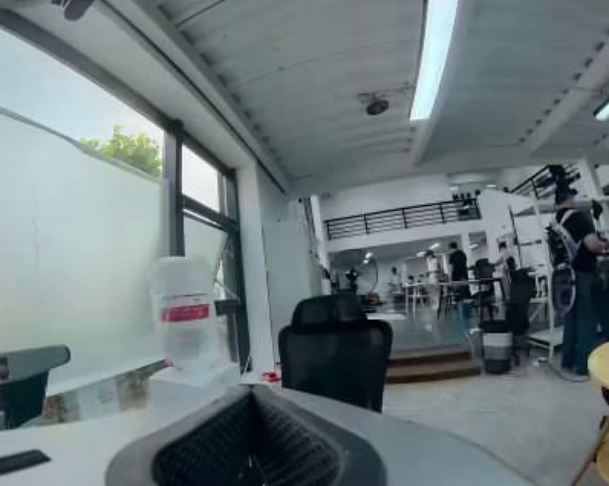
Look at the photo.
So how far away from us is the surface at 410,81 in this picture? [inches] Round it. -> 79in
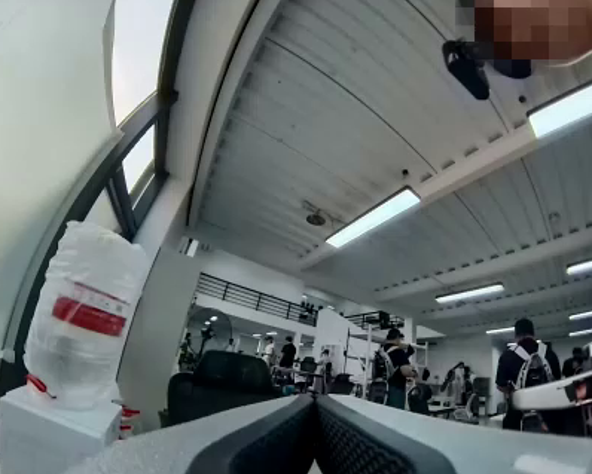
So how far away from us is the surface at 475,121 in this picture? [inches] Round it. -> 56in
